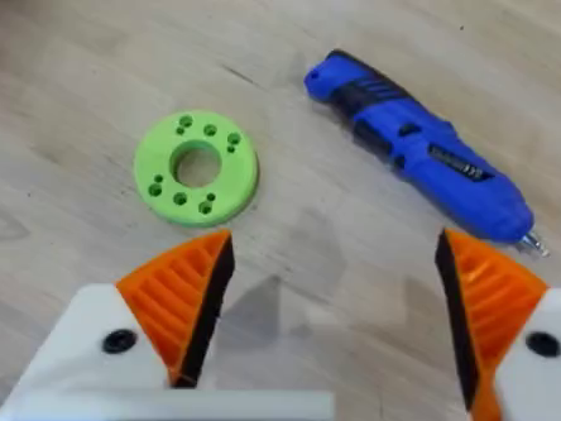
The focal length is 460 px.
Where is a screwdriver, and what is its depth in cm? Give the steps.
Location: (422, 143)
Edge pixels: (319, 62), (546, 251)
Size in the image = √((546 − 319)² + (251 − 62)²) = 295 px
True size ≈ 23.5 cm
Depth = focal length × true size / size in the image = 460 × 23.5 / 295 = 36.6 cm
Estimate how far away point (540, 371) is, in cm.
13.5
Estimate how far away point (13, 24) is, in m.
0.375
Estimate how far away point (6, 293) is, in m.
0.329
